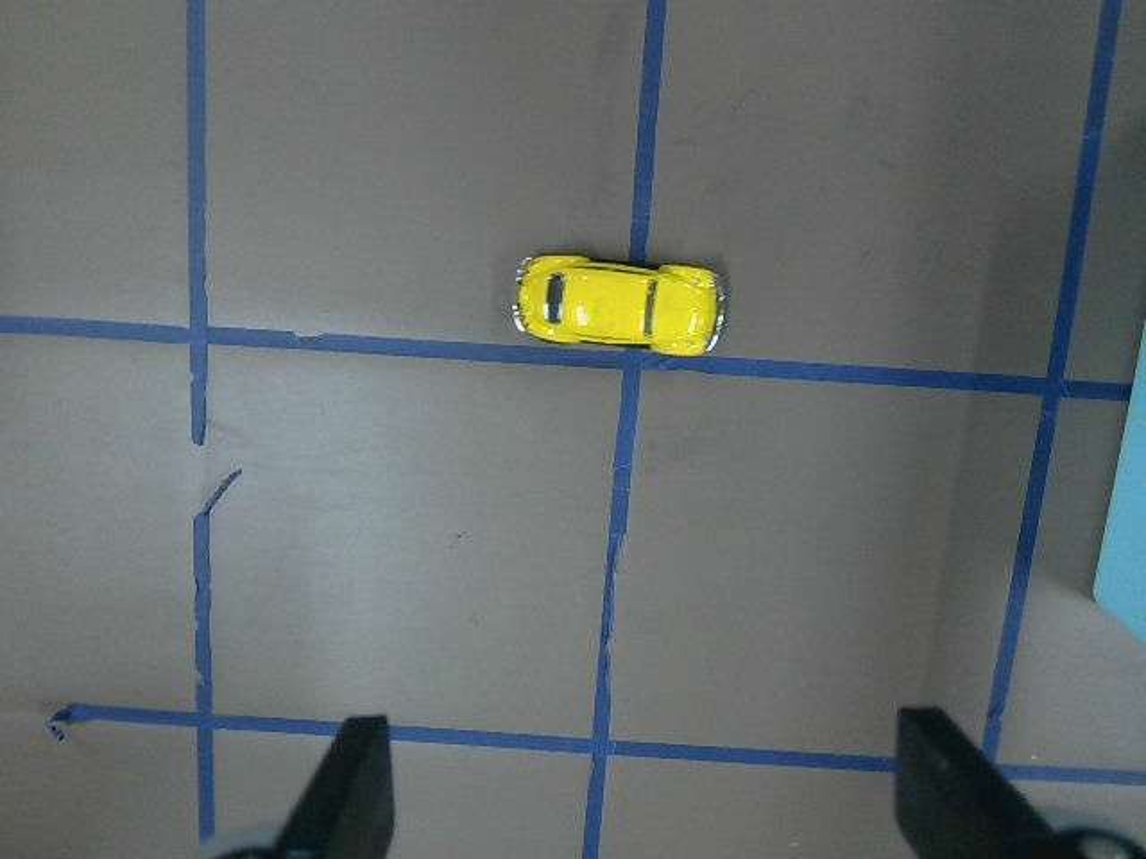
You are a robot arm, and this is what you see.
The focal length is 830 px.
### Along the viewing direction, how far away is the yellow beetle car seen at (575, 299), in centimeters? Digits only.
44.6

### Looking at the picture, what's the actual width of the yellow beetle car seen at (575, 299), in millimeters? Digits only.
43

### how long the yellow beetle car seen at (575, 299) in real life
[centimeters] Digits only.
11.2

